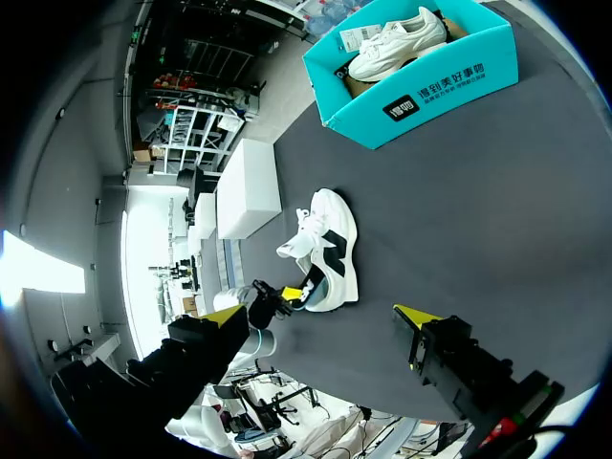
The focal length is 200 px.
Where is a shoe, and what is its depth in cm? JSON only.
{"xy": [321, 246], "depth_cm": 43.0}
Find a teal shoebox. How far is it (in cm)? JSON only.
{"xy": [360, 119], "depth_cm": 30.9}
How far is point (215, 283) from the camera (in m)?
1.595
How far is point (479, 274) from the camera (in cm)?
26.1
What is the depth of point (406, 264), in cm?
37.1
